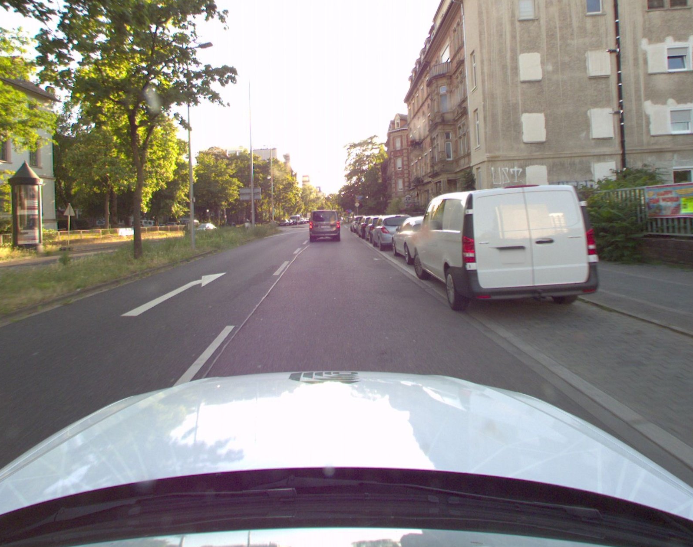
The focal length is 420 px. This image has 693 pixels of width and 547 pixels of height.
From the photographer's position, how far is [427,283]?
9414 millimetres

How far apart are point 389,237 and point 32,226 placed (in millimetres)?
20903

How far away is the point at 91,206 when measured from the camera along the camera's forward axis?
142ft

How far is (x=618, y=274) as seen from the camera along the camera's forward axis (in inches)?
342

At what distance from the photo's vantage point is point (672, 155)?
25.3 meters

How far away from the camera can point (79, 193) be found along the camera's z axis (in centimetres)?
3744

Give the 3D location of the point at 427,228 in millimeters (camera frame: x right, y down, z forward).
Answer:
(1620, -932, 8690)

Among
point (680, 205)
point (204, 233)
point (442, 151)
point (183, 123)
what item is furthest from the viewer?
point (442, 151)

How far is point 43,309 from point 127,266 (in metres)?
4.46

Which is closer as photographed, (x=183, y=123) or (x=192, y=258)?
(x=183, y=123)

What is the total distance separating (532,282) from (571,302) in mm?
969

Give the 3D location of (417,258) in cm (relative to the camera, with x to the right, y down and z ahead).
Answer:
(165, -40, 1023)

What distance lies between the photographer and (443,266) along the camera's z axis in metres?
7.33

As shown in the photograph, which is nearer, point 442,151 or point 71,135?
point 442,151

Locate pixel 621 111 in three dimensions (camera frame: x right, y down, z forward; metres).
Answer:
(15.99, -9.40, 24.68)

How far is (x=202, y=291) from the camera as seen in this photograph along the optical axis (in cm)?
863

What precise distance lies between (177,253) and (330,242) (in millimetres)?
10119

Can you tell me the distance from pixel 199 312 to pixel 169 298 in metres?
1.51

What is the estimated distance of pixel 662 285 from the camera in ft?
24.7

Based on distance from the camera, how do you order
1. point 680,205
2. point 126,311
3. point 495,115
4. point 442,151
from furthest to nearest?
point 442,151 → point 495,115 → point 680,205 → point 126,311

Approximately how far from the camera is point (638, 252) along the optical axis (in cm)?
1016

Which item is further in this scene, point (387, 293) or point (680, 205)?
point (680, 205)

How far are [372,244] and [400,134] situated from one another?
53752 mm
